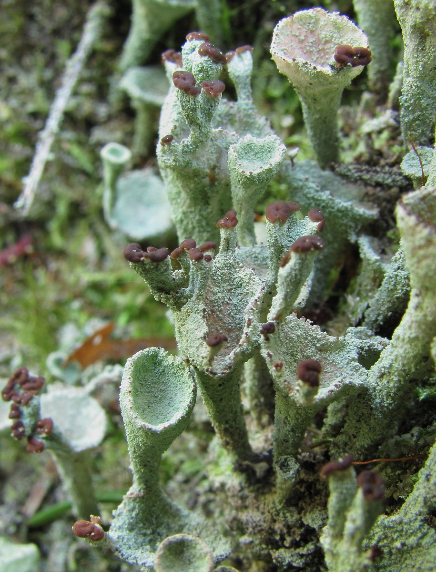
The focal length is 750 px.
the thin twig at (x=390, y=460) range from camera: 0.060 metres
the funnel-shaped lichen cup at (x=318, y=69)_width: 0.007 metres
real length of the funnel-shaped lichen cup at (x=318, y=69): 0.013 metres
